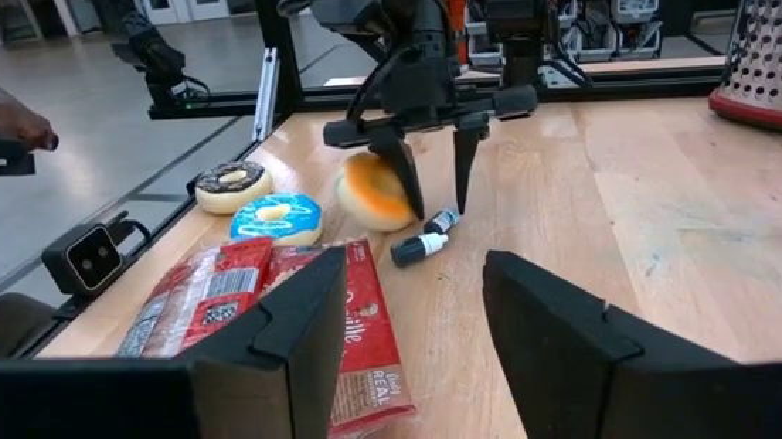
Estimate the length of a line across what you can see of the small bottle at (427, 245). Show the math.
True size ≈ 4.9 cm
Edges: (392, 258), (447, 238)
Size in the image = sqrt((447 - 392)^2 + (258 - 238)^2) = 59 px
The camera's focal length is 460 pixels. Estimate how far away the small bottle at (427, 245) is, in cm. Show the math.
Distance from the camera = focal length * true size / size in the image = 460 * 4.9 / 59 = 38.2 cm
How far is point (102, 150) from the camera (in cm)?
301.9
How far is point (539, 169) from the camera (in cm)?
47.8
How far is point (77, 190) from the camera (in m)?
2.504
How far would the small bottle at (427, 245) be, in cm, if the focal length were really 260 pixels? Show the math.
Distance from the camera = focal length * true size / size in the image = 260 * 4.9 / 59 = 21.6 cm
